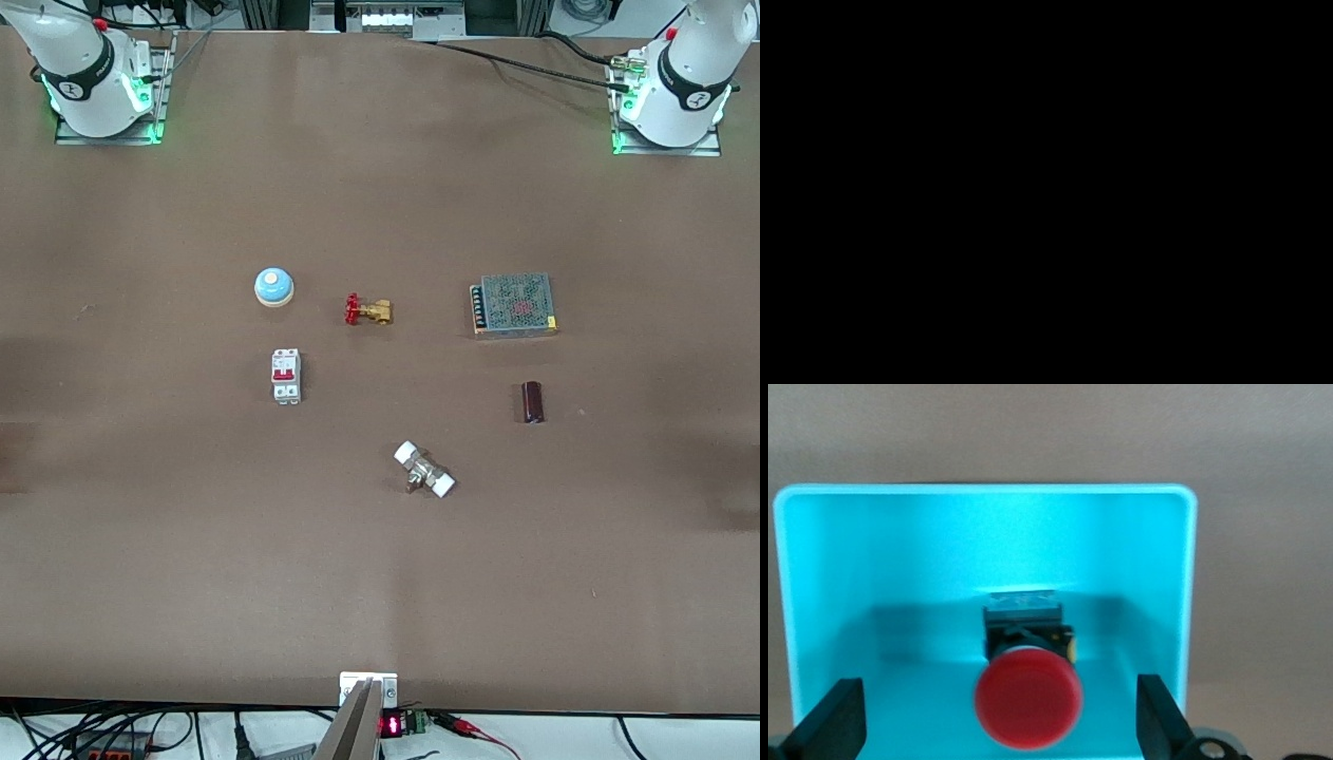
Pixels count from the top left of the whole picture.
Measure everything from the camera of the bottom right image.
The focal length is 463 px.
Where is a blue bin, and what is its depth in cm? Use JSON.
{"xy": [804, 615], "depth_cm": 16.8}
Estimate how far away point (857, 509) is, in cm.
21.5
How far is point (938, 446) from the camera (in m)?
0.220
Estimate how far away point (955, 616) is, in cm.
23.5
